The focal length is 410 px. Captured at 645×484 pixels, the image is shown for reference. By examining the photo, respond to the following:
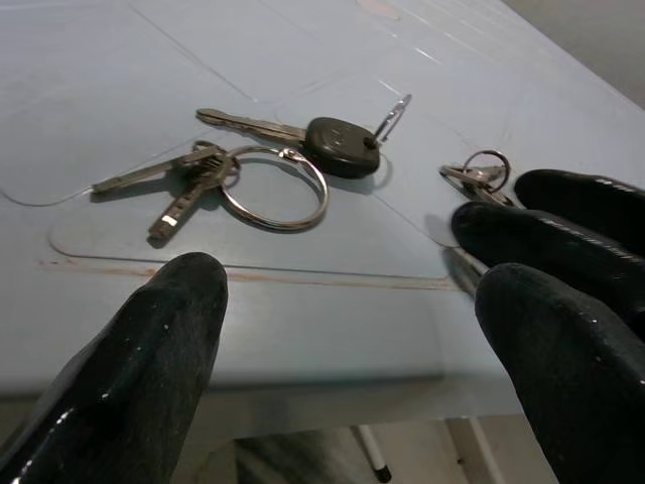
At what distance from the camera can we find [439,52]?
38.2cm

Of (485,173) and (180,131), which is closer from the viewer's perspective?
(180,131)

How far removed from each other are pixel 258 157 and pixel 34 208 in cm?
7.8

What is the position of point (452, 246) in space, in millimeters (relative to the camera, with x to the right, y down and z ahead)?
(51, 2, 167)

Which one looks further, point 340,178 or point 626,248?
point 340,178

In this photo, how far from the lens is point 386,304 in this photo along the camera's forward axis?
5.24 inches

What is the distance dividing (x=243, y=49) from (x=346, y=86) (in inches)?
2.51

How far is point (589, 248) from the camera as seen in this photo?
114mm

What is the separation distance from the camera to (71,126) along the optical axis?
0.463ft

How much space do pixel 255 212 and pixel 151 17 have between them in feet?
0.529

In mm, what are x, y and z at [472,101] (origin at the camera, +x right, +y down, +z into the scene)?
(110, -106, 309)

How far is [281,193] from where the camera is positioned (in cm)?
15.4

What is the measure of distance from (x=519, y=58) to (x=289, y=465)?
2.601ft

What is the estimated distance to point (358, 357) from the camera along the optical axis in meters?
0.115

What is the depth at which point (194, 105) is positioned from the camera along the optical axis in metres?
0.176

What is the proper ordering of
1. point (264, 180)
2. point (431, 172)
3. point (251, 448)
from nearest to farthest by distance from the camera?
1. point (264, 180)
2. point (431, 172)
3. point (251, 448)

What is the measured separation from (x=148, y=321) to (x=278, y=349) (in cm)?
4.8

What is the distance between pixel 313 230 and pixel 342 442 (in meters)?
0.815

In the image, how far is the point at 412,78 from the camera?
0.988ft

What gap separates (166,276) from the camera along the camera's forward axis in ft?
0.271

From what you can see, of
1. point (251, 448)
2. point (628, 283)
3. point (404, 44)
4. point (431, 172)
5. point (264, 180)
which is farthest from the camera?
point (251, 448)

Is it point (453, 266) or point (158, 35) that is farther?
point (158, 35)

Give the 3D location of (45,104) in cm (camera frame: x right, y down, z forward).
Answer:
(-10.1, -4.9, 14.5)
